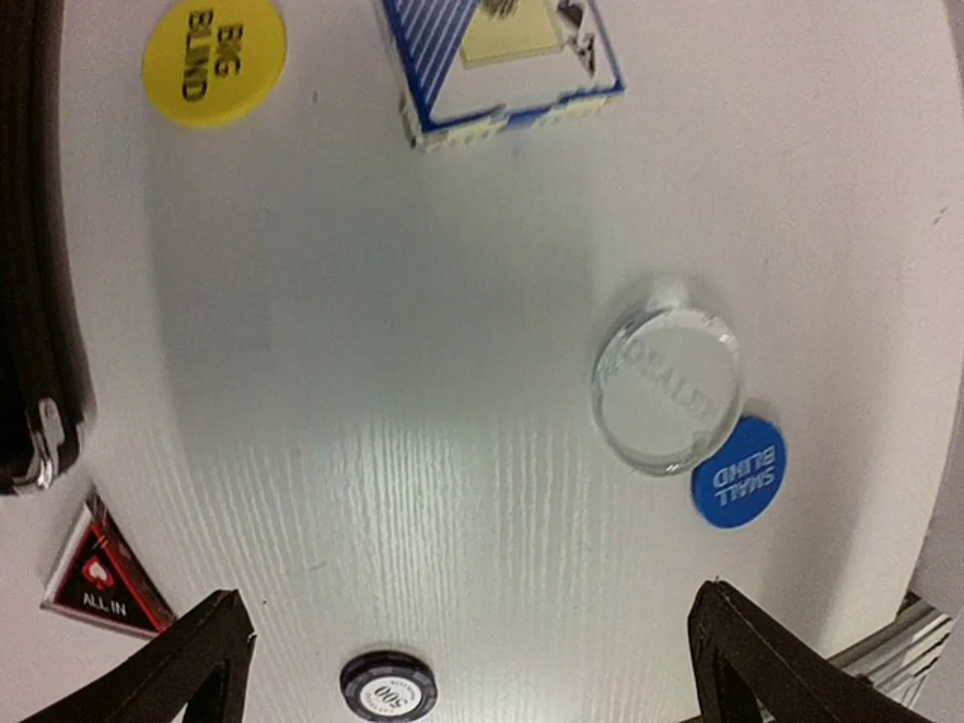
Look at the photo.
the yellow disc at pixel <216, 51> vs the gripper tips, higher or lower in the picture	higher
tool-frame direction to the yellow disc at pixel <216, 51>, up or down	up
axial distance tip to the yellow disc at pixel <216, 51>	4.0 in
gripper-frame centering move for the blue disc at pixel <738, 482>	4.5 in right, 1.7 in down
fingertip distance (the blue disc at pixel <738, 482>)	6.0 in
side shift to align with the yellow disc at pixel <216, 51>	3.1 in left
